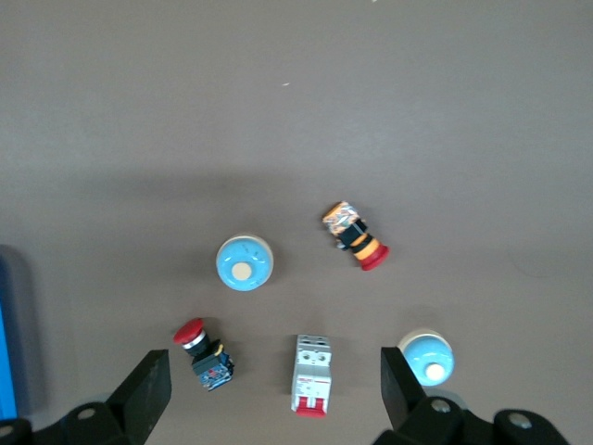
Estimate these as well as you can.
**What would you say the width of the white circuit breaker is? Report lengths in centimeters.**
4.0

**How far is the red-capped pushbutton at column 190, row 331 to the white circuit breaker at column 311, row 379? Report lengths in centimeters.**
14.6

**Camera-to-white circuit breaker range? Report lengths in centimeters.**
37.8

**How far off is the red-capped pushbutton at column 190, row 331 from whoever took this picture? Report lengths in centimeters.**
40.5

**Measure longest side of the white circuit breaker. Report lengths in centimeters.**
8.6

